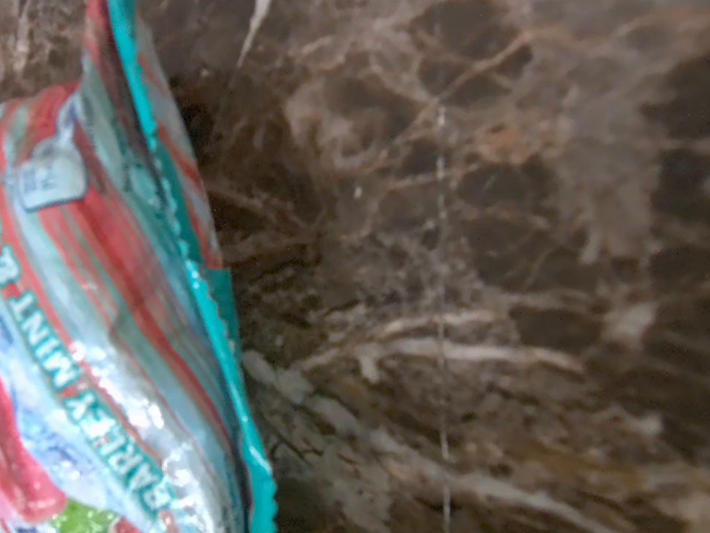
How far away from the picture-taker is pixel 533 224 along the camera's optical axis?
8.3 centimetres

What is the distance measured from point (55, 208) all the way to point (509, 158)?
7.1 centimetres

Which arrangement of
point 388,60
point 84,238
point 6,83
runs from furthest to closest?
1. point 6,83
2. point 388,60
3. point 84,238

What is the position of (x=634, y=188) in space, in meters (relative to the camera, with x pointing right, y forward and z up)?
(0.037, 0.079, 0.009)

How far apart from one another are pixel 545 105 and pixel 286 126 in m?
0.045

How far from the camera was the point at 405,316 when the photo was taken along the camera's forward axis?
0.296ft

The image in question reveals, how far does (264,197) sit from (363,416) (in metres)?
0.045

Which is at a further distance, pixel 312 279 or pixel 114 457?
pixel 312 279

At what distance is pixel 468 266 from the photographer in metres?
0.087

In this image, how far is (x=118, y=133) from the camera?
0.247 ft

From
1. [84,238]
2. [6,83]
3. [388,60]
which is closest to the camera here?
[84,238]

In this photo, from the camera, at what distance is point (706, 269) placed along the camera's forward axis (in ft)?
0.248

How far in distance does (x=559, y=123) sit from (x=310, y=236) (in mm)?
43

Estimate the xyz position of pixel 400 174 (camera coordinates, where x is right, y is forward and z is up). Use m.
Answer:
(0.007, 0.091, 0.014)

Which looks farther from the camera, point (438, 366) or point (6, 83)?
point (6, 83)

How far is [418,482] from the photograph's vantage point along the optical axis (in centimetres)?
8.9

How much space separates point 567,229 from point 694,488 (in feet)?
0.123

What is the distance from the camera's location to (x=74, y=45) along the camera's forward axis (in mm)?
124

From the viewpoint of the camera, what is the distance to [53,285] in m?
0.070

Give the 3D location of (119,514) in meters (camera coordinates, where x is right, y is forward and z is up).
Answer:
(-0.039, 0.073, -0.038)

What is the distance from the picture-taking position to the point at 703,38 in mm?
77

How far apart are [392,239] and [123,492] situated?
6.1 centimetres

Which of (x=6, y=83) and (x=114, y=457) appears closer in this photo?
(x=114, y=457)
